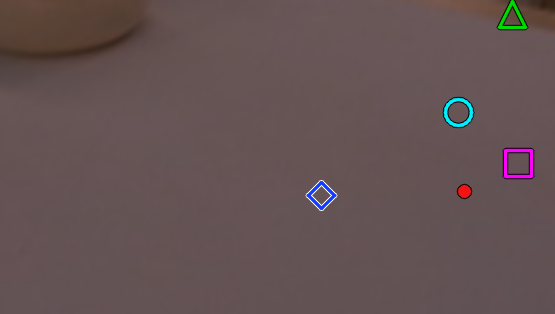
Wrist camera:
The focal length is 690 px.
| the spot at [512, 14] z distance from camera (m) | 0.487 |
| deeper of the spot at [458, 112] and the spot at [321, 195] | spot at [458, 112] |
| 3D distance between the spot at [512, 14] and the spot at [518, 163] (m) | 0.242 |
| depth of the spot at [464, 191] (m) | 0.256 |
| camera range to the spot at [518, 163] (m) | 0.276 |
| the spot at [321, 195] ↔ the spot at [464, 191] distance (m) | 0.053 |
